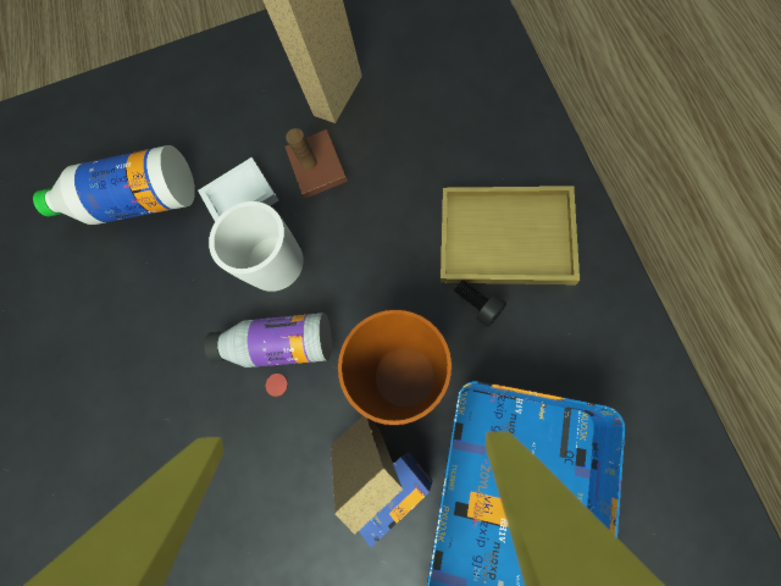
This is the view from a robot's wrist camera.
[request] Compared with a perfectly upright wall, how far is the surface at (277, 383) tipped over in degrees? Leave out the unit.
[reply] 90
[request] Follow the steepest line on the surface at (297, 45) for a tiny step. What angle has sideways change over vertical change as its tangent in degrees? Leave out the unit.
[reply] 0
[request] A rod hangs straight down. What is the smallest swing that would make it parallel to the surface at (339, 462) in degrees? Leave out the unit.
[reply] 24
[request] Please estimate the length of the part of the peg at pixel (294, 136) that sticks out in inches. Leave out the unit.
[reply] 2.0
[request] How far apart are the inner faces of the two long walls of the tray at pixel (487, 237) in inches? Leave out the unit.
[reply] 3.7
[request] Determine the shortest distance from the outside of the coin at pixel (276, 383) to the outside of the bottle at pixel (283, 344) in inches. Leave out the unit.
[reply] 0.5
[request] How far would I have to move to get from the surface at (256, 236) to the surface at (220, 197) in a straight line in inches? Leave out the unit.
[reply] 3.2
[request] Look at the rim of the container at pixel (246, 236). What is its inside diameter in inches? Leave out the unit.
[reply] 2.6
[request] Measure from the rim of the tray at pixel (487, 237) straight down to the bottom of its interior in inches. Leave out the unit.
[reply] 0.4
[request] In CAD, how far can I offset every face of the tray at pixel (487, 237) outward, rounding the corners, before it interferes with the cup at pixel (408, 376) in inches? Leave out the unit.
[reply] 2.7
